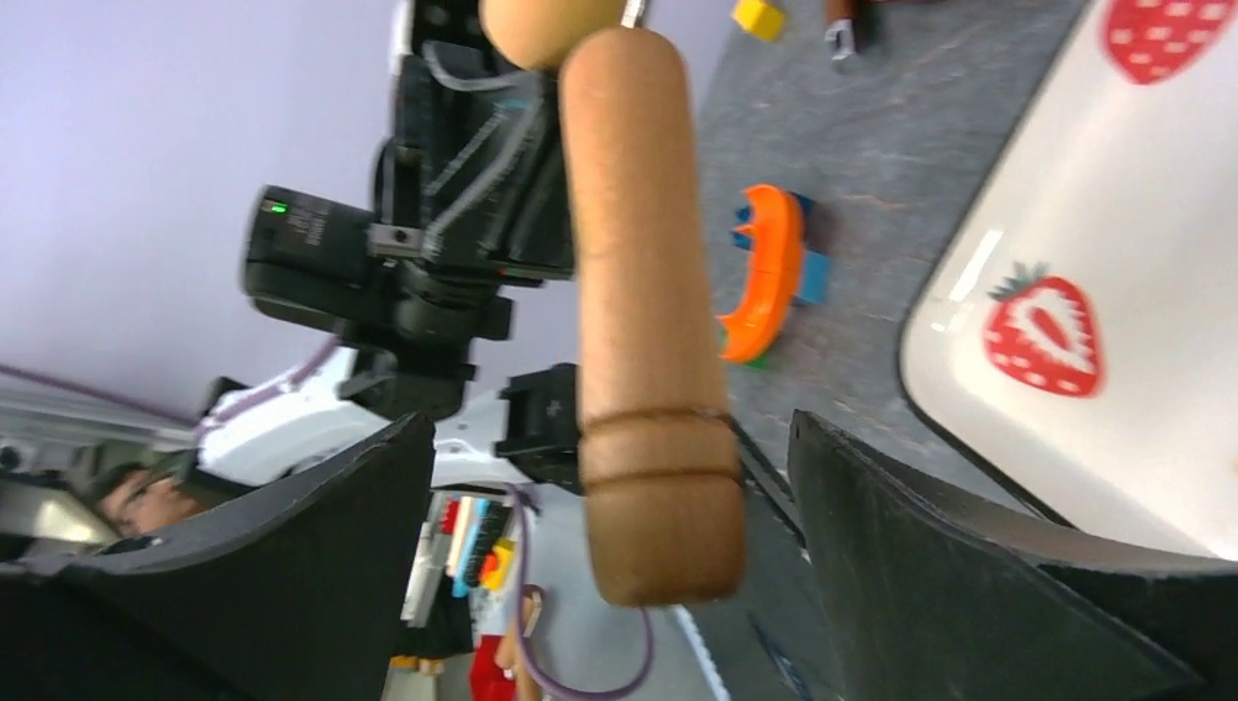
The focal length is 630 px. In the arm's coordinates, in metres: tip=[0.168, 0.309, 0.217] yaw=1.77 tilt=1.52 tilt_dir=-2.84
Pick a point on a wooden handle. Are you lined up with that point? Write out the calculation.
Wooden handle: pixel (659, 463)
Where the gripper would land, going straight down: (1125, 539)
Gap right in the image ≈ 0.038 m (as if seen from straight overhead; perspective puts the point's pixel left of the landing spot)
Gap up in the image ≈ -0.026 m (as if seen from straight overhead; perspective puts the point's pixel above the landing spot)
Image right, in the arm's axes = (cos(yaw), sin(yaw)) = (cos(1.77), sin(1.77)) = (-0.198, 0.980)
Image up, in the arm's axes = (-sin(yaw), cos(yaw)) = (-0.980, -0.198)
Move = gap right × image right + gap up × image up = 0.038 × (-0.198, 0.980) + (-0.026) × (-0.980, -0.198) = (0.018, 0.042) m
Goal = tip + move = (0.168, 0.309) + (0.018, 0.042) = (0.186, 0.351) m
Distance to move = √(0.018² + 0.042²) = 0.046 m
Lined up (within 0.02 m)? 0.046 ≥ 0.02, so no
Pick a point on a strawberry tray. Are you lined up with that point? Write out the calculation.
Strawberry tray: pixel (1067, 361)
Where the gripper would land, going straight down: (1125, 539)
Gap right in the image ≈ 0.007 m (as if seen from straight overhead; perspective puts the point's pixel left of the landing spot)
Gap up in the image ≈ 0.072 m
Image right, in the arm's axes = (cos(yaw), sin(yaw)) = (cos(1.77), sin(1.77)) = (-0.198, 0.980)
Image up, in the arm's axes = (-sin(yaw), cos(yaw)) = (-0.980, -0.198)
Move = gap right × image right + gap up × image up = 0.007 × (-0.198, 0.980) + 0.072 × (-0.980, -0.198) = (-0.072, -0.007) m
Goal = tip + move = (0.168, 0.309) + (-0.072, -0.007) = (0.096, 0.302) m
Distance to move = √((-0.072)² + (-0.007)²) = 0.072 m
Lined up (within 0.02 m)? 0.072 ≥ 0.02, so no
